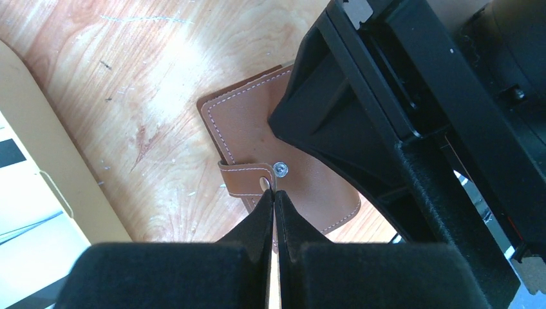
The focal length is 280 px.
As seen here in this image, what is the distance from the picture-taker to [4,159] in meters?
0.146

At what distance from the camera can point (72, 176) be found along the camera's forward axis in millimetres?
139

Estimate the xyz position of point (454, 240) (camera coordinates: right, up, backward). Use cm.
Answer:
(4.7, -2.2, -7.3)

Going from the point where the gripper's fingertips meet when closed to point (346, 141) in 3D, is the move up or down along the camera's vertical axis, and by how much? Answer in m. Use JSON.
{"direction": "up", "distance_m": 0.025}

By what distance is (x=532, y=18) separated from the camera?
0.203 feet

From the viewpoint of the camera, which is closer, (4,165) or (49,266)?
(4,165)

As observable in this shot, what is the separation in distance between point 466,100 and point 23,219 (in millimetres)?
216

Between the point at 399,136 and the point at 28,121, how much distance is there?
0.153 m

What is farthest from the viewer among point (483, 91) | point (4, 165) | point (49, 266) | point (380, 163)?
point (49, 266)

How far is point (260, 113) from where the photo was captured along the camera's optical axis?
0.512 feet

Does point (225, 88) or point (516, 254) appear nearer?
point (516, 254)

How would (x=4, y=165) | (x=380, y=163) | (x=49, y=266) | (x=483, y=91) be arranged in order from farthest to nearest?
1. (x=49, y=266)
2. (x=4, y=165)
3. (x=380, y=163)
4. (x=483, y=91)

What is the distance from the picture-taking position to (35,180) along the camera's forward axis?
15.2 cm

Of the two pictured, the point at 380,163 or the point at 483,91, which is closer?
the point at 483,91

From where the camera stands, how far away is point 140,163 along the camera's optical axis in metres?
0.171

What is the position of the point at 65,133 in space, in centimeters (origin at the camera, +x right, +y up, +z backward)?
(-11.4, 1.3, -14.8)

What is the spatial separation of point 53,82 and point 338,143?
0.504ft

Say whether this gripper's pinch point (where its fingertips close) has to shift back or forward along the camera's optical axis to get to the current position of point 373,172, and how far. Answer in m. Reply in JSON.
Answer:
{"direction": "back", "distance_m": 0.044}

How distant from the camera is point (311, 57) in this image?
0.107m

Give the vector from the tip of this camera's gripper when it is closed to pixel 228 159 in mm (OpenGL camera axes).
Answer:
(-27, 17, -10)

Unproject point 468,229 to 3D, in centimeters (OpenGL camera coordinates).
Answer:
(5.3, -2.0, -7.6)

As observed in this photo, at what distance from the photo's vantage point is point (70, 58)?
147mm

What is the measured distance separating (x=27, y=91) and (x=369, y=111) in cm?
15.4

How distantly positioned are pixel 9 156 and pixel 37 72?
4.7 cm

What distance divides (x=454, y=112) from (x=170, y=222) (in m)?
0.175

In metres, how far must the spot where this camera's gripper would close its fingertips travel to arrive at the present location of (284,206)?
0.038

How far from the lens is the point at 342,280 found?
0.031 m
